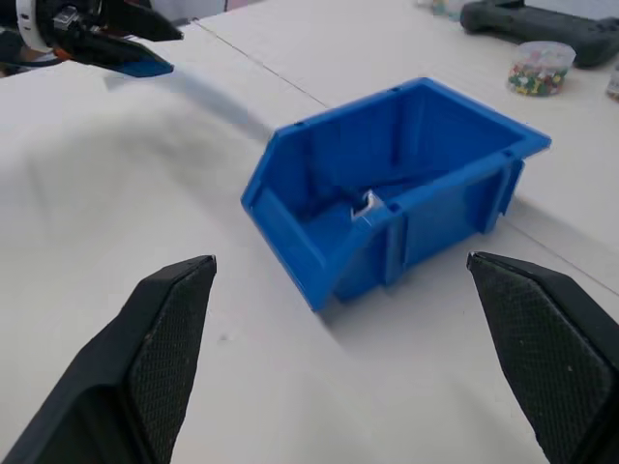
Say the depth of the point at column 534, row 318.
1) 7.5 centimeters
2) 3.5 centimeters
1
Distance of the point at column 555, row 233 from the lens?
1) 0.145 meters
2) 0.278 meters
2
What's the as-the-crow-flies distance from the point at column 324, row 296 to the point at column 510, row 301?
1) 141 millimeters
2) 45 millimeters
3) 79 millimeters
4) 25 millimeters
1
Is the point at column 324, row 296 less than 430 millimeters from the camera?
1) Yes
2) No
1
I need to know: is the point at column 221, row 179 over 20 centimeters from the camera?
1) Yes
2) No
1
